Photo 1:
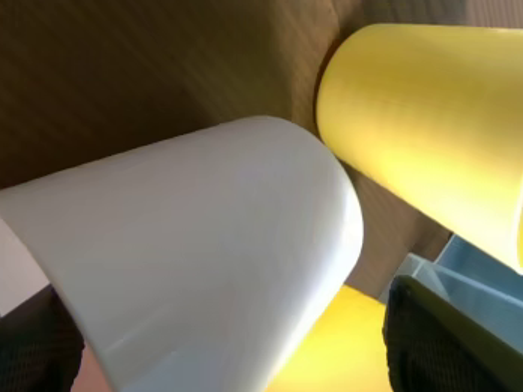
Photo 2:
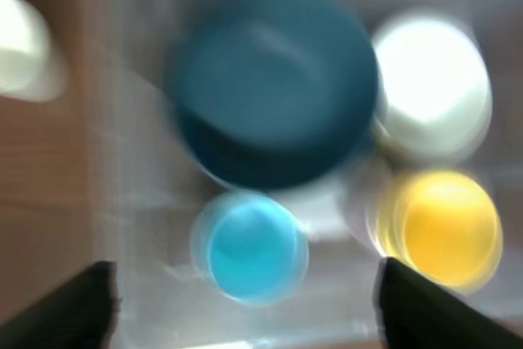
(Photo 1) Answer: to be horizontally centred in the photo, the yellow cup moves left.
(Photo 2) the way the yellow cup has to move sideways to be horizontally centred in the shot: left.
